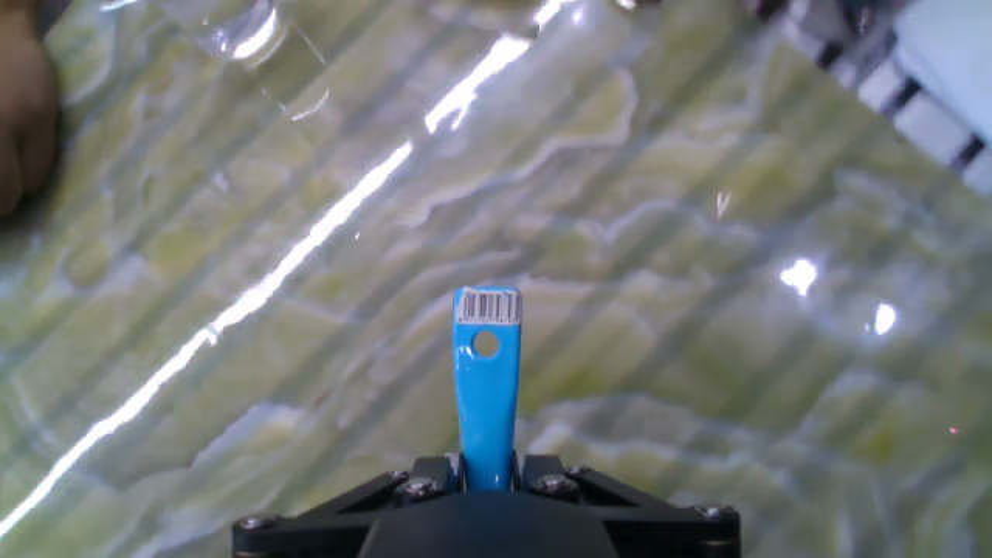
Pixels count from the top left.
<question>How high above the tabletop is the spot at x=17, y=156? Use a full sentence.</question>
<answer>Measured up from the tabletop, the spot at x=17, y=156 is at 2.5 cm.</answer>
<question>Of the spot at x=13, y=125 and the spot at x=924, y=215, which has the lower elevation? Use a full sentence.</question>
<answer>Of the spot at x=13, y=125 and the spot at x=924, y=215, the spot at x=924, y=215 is lower.</answer>
